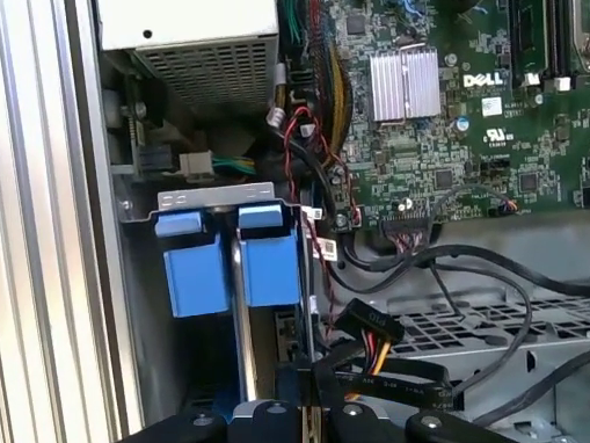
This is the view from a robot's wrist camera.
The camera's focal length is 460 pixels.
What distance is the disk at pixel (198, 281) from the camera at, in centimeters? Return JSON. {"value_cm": 17.3}
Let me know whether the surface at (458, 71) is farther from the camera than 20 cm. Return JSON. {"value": true}
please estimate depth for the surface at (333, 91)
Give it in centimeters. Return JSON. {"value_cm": 24.2}
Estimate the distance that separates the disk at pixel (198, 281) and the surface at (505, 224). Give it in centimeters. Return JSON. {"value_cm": 24.4}
